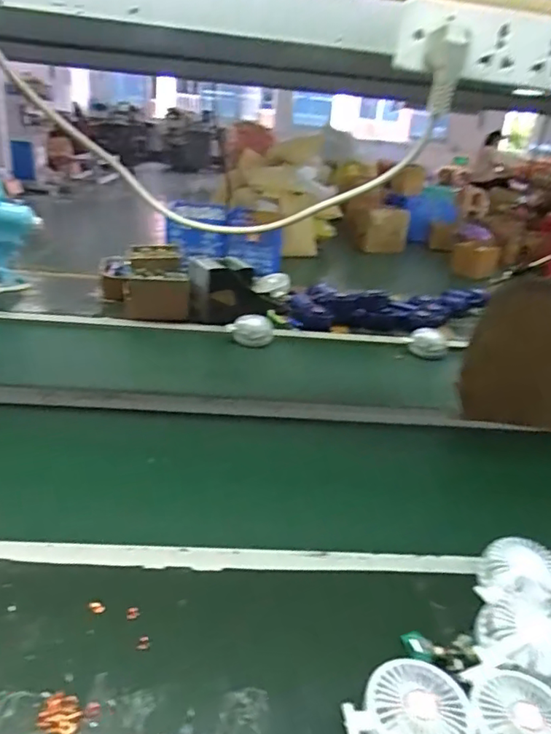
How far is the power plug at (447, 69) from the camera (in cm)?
45.2
